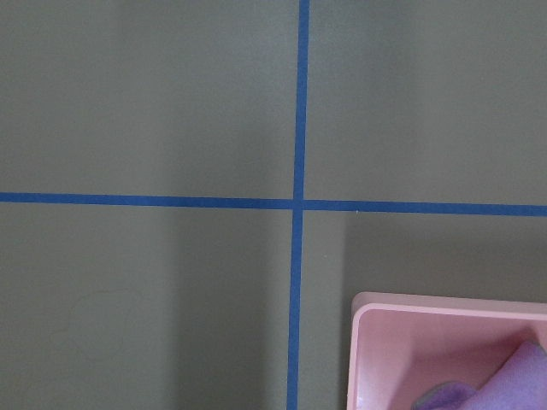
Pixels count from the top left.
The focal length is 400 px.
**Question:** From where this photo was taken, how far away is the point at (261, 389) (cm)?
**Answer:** It's roughly 37.9 cm from the lens.

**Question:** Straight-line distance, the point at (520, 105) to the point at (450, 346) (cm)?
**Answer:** Around 23.2 cm.

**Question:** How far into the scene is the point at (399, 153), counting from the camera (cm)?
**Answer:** Somewhere near 37.7 cm.

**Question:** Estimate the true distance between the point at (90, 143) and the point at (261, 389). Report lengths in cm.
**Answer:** Looks like 30.0 cm.

